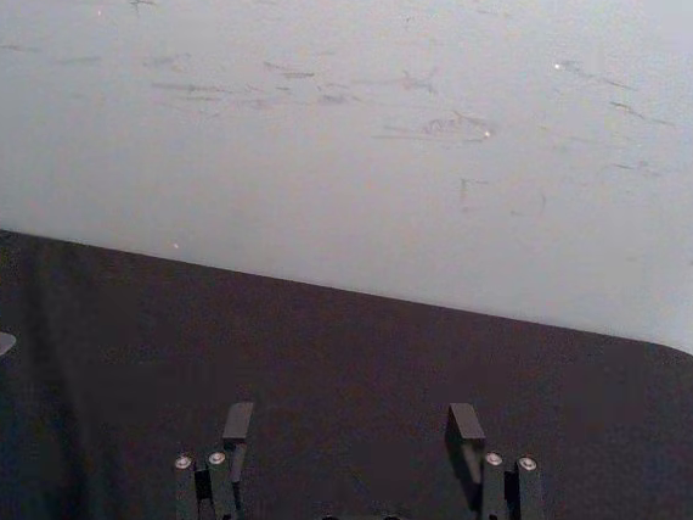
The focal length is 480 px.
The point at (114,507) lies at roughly 9.2in from the camera.
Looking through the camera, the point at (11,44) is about 15.4in away.
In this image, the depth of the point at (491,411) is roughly 12.4in.
